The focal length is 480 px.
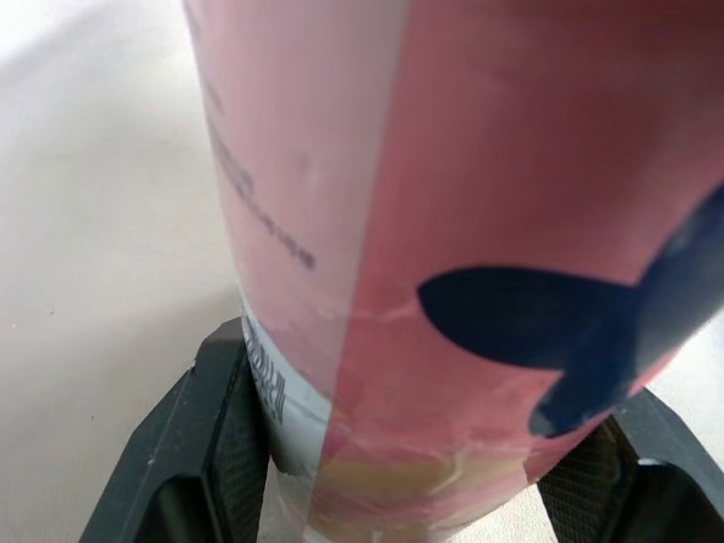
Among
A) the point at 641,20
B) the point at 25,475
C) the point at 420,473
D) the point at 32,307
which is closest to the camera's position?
the point at 641,20

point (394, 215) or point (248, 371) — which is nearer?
point (394, 215)

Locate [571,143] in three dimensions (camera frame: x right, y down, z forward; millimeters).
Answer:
(19, -11, 43)

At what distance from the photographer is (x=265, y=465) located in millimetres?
77

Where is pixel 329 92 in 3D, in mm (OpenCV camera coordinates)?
(-3, -17, 45)

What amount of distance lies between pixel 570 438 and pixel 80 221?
119mm

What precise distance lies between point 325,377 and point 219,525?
2.5 centimetres

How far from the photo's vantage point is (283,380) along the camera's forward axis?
0.061 metres

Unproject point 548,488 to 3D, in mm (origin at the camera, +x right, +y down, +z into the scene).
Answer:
(30, 35, 76)

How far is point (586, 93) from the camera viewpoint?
4.1cm

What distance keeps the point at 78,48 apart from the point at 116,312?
4.63 inches

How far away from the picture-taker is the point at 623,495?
0.062 metres

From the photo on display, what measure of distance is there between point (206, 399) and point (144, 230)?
0.071m

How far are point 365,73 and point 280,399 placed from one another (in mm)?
42

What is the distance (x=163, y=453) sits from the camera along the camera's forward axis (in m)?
0.060

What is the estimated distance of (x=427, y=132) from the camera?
0.144 feet

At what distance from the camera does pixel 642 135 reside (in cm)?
4.2

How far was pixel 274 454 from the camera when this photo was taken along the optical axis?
0.250ft

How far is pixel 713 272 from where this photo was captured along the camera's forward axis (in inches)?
2.41

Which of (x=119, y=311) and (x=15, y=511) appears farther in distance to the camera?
(x=119, y=311)

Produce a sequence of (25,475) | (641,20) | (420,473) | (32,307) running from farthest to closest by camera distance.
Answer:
(32,307), (25,475), (420,473), (641,20)

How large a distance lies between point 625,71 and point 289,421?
0.178ft

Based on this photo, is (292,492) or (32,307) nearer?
(292,492)
